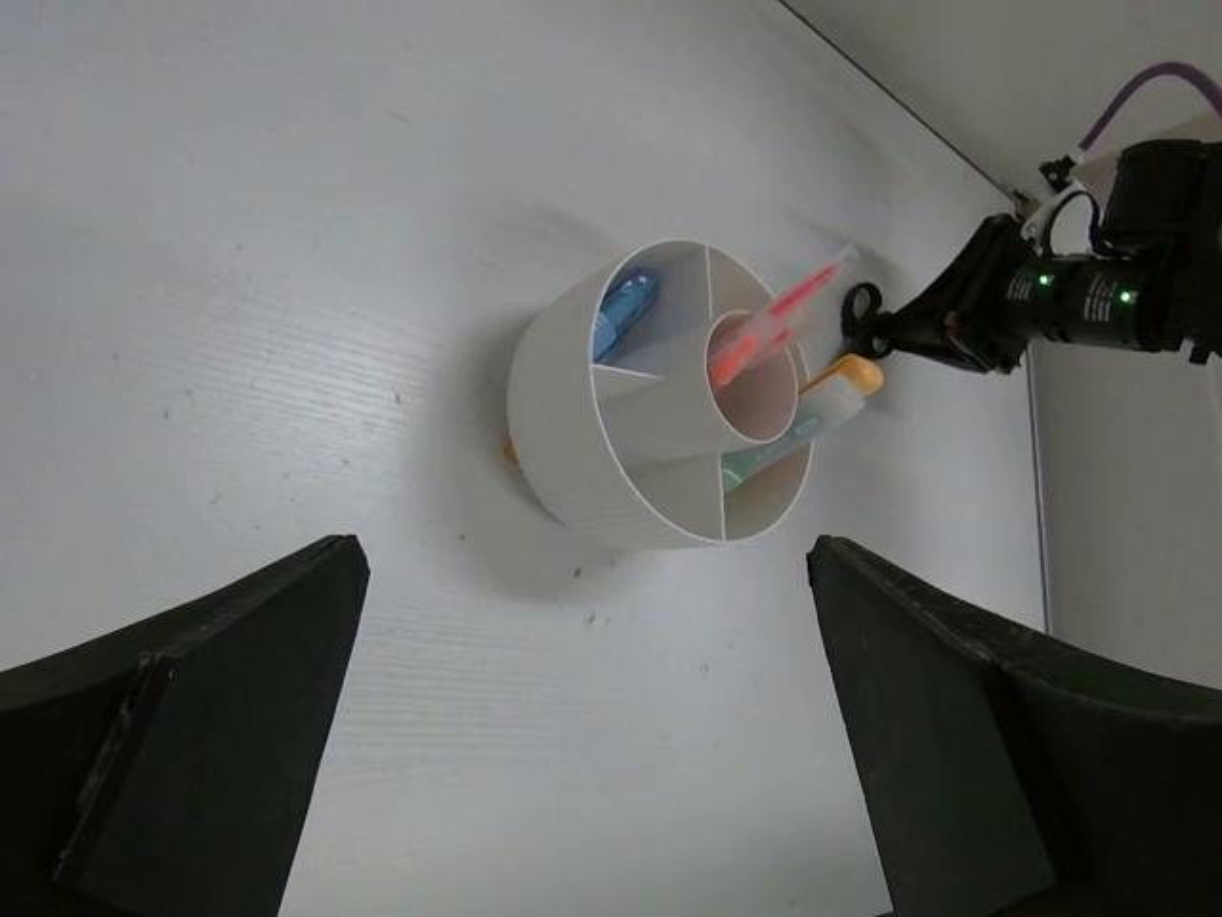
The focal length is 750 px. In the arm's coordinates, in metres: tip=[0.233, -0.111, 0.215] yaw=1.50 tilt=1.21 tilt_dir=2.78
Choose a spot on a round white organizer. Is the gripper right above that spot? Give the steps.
Round white organizer: pixel (634, 501)
Spot straight below the gripper: (301, 595)
Offset right in the picture ≈ 0.110 m
Offset up in the picture ≈ 0.039 m
Picture right, in the arm's axes = (cos(yaw), sin(yaw)) = (cos(1.50), sin(1.50)) = (0.071, 0.997)
Picture up, in the arm's axes = (-sin(yaw), cos(yaw)) = (-0.997, 0.071)
Move = offset right × picture right + offset up × picture up = 0.110 × (0.071, 0.997) + 0.039 × (-0.997, 0.071) = (-0.031, 0.112) m
New position = tip + move = (0.233, -0.111) + (-0.031, 0.112) = (0.202, 0.001) m
Length of the move = √((-0.031)² + 0.112²) = 0.116 m
Lined up (within 0.02 m)? 0.116 ≥ 0.02, so no
